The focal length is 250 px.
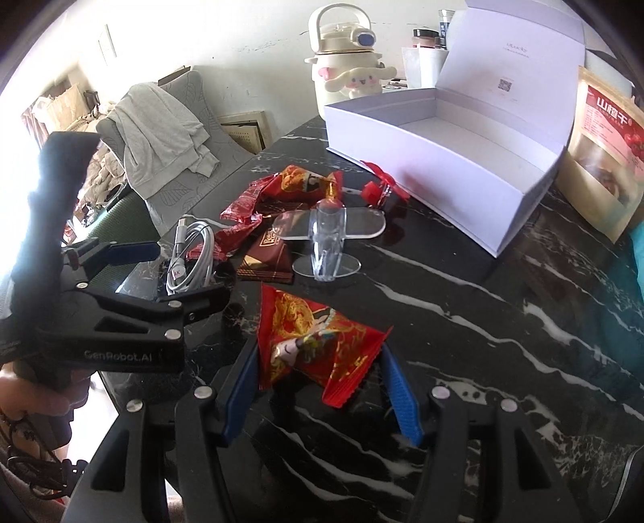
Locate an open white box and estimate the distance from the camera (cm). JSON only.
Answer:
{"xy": [455, 161], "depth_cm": 14.0}

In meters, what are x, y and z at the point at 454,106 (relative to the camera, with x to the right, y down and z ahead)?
(0.206, -0.265, 0.271)

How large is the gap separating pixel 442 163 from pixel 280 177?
0.125 meters

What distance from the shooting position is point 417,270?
157 millimetres

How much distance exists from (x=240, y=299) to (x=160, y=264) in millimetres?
108

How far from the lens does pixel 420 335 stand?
0.131 meters

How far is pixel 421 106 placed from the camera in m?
0.287

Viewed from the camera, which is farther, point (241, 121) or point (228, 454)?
point (241, 121)

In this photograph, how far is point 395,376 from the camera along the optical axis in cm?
9.1

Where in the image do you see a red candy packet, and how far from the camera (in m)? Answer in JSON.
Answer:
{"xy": [320, 350], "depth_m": 0.103}

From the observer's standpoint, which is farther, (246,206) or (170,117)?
(170,117)

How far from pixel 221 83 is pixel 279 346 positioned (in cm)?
106.9

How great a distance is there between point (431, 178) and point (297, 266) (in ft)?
0.408

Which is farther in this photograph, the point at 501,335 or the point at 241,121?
the point at 241,121

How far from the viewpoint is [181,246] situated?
187mm

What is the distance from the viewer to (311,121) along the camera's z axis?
346 millimetres

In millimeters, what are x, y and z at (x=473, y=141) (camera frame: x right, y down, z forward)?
(210, -189, 254)

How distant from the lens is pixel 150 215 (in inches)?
28.02

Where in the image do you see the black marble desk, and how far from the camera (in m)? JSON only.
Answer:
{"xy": [503, 306], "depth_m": 0.130}

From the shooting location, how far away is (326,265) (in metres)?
0.155
